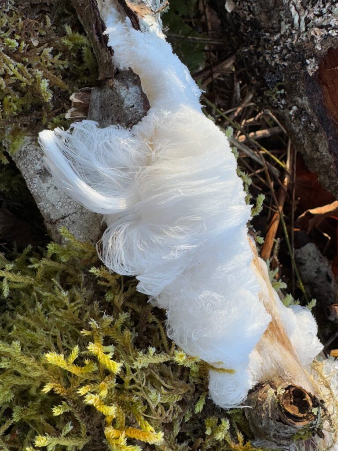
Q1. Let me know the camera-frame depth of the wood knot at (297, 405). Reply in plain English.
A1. The distance between the lens and the wood knot at (297, 405) is 15.9 cm.

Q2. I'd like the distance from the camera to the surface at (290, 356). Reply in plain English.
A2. The camera is separated from the surface at (290, 356) by 17.2 cm.

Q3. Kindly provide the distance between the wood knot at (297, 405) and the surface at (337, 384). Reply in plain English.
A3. A string stretched from the wood knot at (297, 405) to the surface at (337, 384) would measure 2.9 cm.

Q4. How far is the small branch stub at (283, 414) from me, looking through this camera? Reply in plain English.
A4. The depth at the small branch stub at (283, 414) is 15.8 cm.

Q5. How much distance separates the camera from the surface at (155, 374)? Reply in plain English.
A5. Seen from the camera, the surface at (155, 374) lies at a depth of 16.4 cm.

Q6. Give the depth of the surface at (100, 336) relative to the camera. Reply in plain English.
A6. The range from the camera to the surface at (100, 336) is 16.3 cm.

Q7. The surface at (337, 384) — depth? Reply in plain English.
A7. The distance between the camera and the surface at (337, 384) comes out to 18.3 cm.

